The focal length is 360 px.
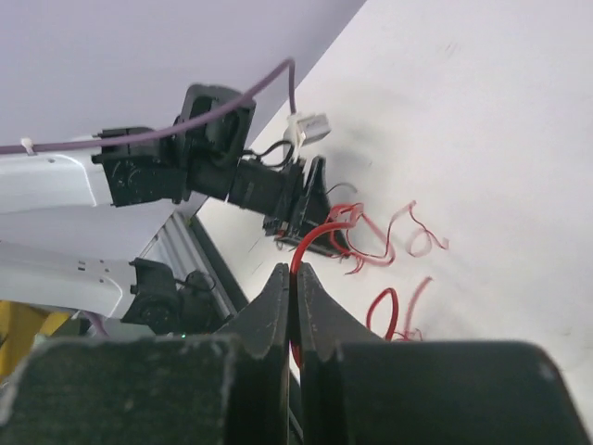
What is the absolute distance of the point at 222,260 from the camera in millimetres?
630

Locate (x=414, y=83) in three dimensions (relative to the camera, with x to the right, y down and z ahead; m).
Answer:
(0.173, -0.213, 0.533)

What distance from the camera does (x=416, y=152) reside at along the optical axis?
478mm

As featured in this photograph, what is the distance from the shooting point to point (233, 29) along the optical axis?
0.678m

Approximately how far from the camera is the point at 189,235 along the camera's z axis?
28.85 inches

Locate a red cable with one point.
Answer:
[306, 239]

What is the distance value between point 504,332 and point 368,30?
570 millimetres

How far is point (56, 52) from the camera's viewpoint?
56.4 centimetres

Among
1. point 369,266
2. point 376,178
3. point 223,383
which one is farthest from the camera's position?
point 376,178

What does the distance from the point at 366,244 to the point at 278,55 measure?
0.491 m

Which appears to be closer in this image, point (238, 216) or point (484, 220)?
point (484, 220)

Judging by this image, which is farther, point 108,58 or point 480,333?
point 108,58

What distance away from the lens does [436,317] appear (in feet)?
1.223

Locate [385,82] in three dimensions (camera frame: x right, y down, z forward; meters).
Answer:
(0.141, -0.231, 0.573)

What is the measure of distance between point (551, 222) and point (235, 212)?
0.481 m

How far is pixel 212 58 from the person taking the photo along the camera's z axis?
68.6 cm

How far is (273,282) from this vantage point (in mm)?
119

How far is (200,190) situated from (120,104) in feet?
1.213
